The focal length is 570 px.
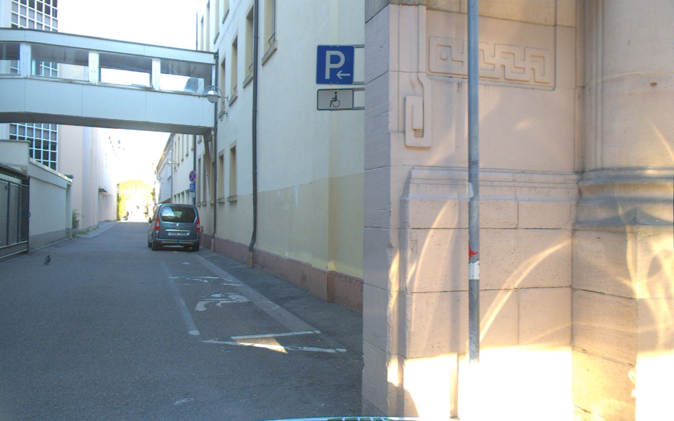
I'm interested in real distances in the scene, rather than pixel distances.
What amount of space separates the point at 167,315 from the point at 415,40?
16.3 ft

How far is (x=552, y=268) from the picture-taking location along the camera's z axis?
11.4 ft

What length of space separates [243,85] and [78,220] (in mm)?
20155

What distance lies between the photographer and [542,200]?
3.44m

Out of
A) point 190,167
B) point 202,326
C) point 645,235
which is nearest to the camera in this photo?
point 645,235

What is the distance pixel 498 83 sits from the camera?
11.4ft

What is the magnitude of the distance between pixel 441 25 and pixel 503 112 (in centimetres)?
64

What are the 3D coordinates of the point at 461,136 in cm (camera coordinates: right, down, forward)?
(72, -41, 344)

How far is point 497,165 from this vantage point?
3.45 metres

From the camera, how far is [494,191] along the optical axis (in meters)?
3.37

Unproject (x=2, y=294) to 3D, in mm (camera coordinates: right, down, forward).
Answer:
(-4993, 1229, 8314)

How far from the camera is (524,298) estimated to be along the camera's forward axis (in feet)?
11.3

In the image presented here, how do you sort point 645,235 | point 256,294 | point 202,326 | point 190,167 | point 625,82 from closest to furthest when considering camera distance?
point 645,235 < point 625,82 < point 202,326 < point 256,294 < point 190,167

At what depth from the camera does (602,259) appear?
3.39m

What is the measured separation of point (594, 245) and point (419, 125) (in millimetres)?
1293

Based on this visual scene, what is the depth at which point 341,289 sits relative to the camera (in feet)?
26.3

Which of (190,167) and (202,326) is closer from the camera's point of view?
(202,326)

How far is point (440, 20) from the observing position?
341 centimetres

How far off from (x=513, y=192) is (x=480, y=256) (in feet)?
1.92

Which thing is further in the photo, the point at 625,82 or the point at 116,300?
the point at 116,300

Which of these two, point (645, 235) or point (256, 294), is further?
point (256, 294)

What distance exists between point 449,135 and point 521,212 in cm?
62

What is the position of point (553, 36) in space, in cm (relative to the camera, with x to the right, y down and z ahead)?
(137, -106, 368)
